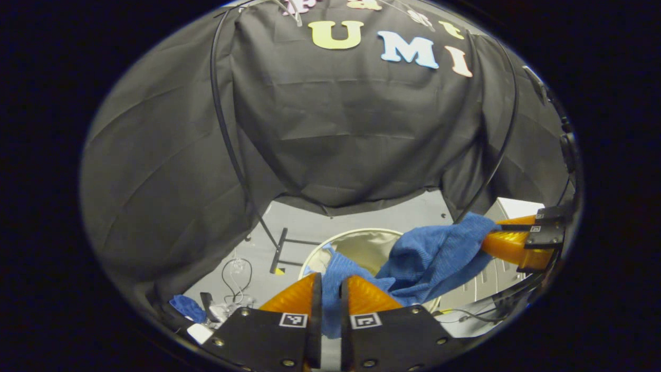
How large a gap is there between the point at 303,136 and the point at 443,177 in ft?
3.49

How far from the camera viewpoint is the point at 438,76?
0.60 meters

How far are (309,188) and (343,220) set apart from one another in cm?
33.2

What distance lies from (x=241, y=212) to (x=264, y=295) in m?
0.60

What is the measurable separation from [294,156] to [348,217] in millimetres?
567

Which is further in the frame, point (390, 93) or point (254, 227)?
point (254, 227)

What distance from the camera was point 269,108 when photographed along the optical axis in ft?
2.67

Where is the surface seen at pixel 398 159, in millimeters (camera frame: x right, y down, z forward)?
(413, -187, 963)

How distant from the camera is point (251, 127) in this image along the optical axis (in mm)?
889

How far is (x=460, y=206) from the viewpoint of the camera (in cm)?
105.2

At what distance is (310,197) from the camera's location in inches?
46.59

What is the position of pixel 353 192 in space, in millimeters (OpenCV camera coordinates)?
(158, 53, 1135)

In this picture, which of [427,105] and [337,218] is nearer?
[427,105]

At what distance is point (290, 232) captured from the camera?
103.8cm

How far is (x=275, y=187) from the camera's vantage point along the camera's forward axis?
1197mm

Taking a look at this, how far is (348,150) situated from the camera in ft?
3.08

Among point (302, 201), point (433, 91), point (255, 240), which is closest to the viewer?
point (433, 91)
